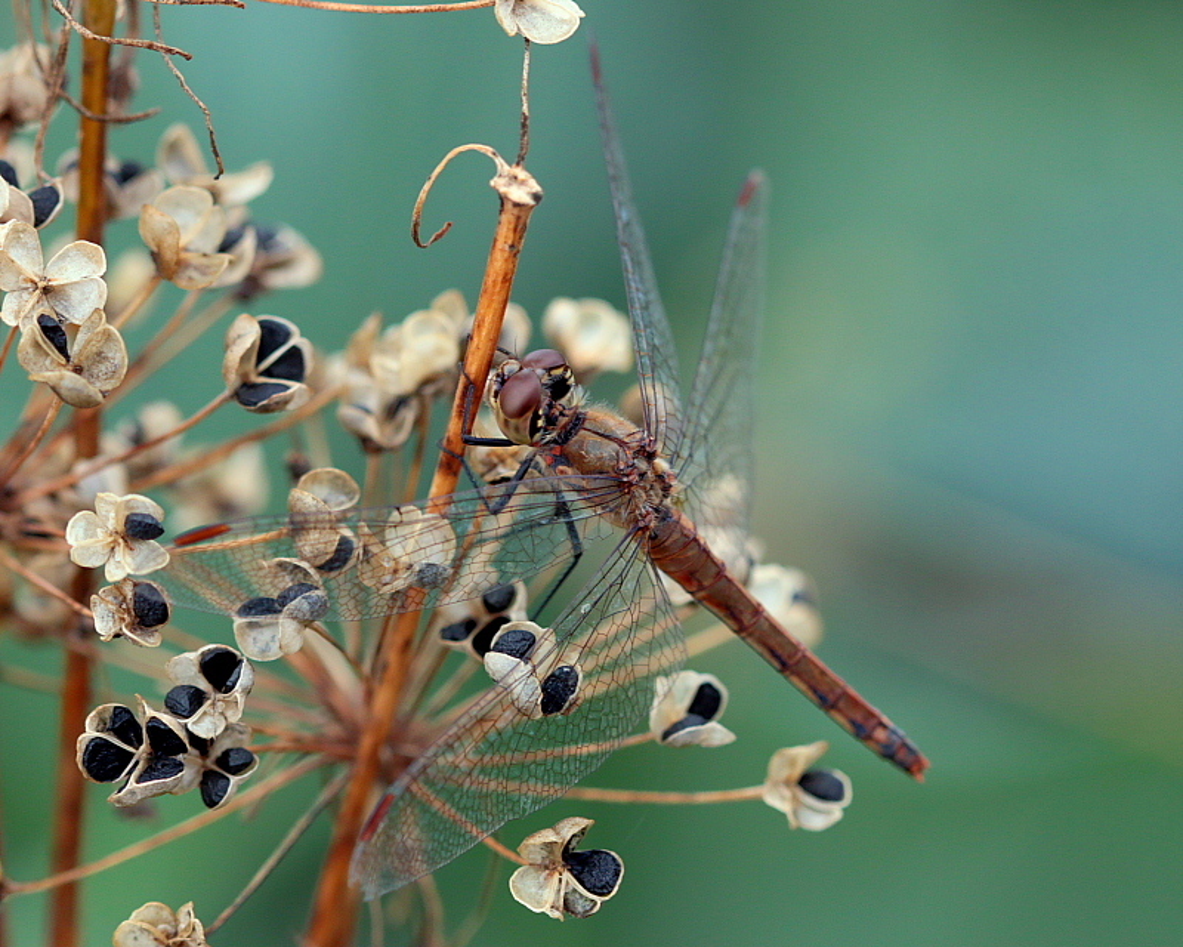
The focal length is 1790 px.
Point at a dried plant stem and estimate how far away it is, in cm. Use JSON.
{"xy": [124, 455], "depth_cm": 11.5}
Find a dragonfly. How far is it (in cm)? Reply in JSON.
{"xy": [539, 533], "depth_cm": 12.1}
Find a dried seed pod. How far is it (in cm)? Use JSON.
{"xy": [565, 872], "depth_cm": 10.8}
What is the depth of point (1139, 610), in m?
0.170
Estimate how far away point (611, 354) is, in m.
0.134
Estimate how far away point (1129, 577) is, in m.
0.173
